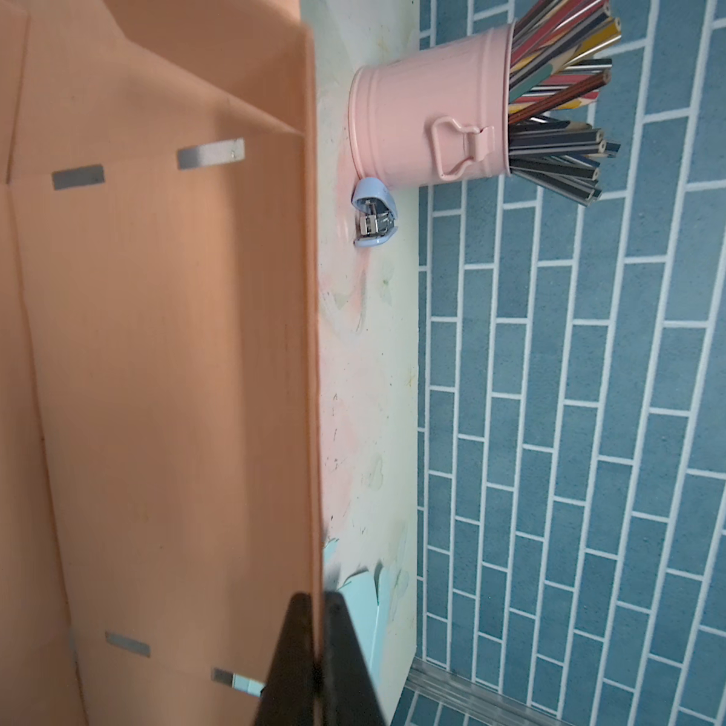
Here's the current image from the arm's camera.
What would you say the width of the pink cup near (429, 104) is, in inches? 4.5 in
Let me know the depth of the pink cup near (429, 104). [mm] 300 mm
